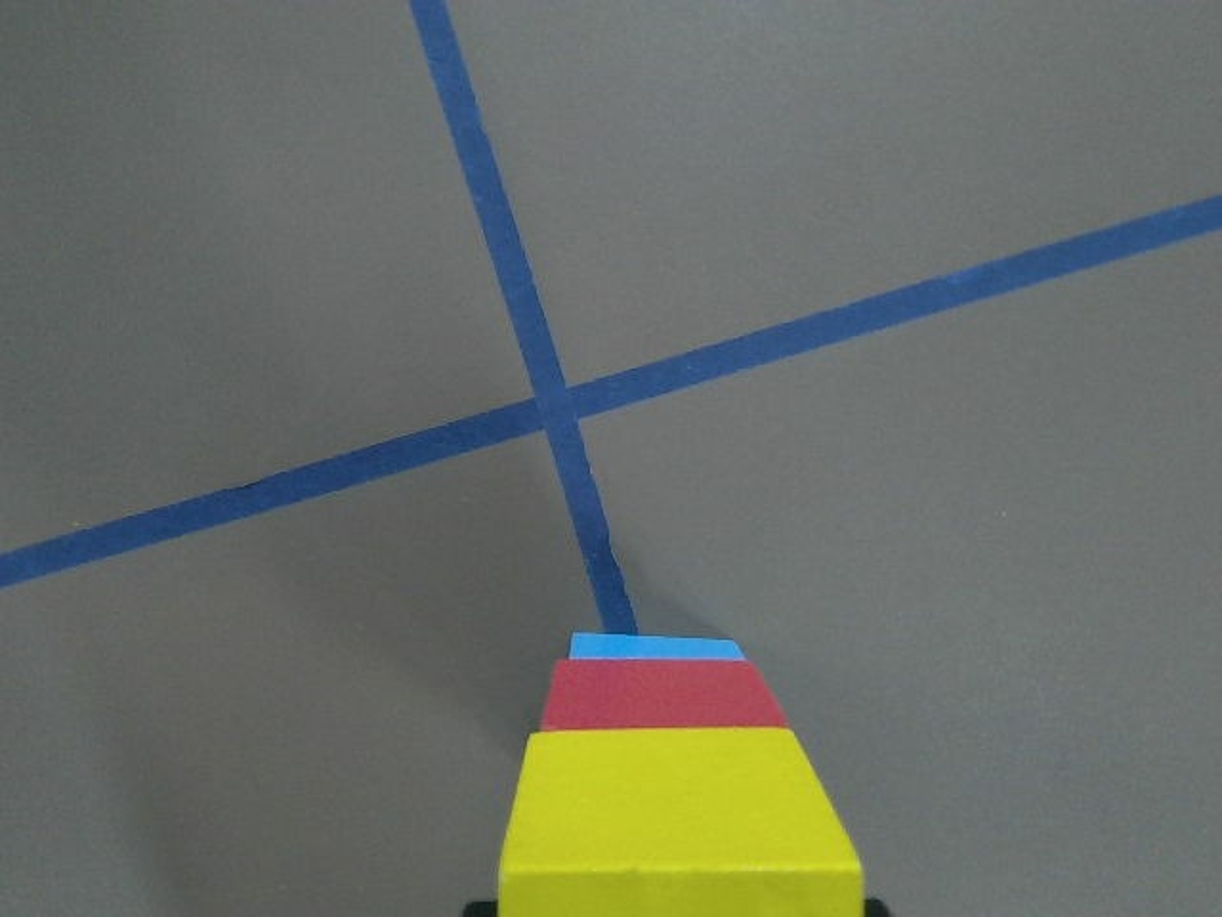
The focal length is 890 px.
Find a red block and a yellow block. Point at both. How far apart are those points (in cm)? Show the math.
Red block: at (659, 690), depth ≈ 19.9 cm
Yellow block: at (678, 810), depth ≈ 14.6 cm
Difference in the image plane ≈ 0.6 cm
Depth difference = 19.9 − 14.6 = 5.3 cm
Distance = √(difference in the image plane² + depth difference²) = √(0.6² + 5.3²) = 5.3 cm
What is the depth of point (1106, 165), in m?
0.263
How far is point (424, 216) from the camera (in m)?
0.262
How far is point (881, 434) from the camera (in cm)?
26.7
